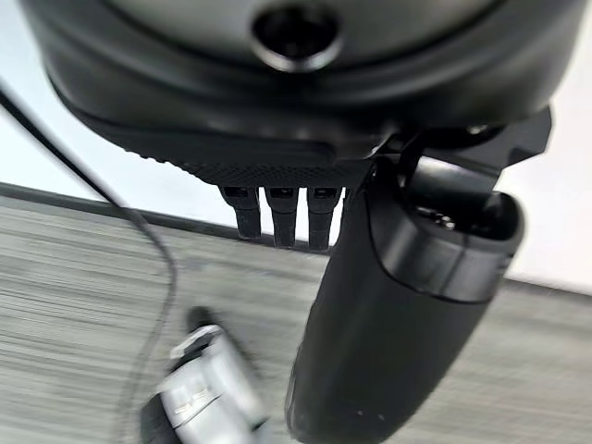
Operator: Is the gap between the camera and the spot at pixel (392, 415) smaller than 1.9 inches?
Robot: no
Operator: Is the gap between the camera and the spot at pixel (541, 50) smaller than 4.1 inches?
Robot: yes
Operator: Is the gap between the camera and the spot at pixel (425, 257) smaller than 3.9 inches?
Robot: yes
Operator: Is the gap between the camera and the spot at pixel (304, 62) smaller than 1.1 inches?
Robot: no
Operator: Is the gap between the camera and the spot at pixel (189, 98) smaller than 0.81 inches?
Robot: no
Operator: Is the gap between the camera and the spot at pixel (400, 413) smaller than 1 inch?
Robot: no
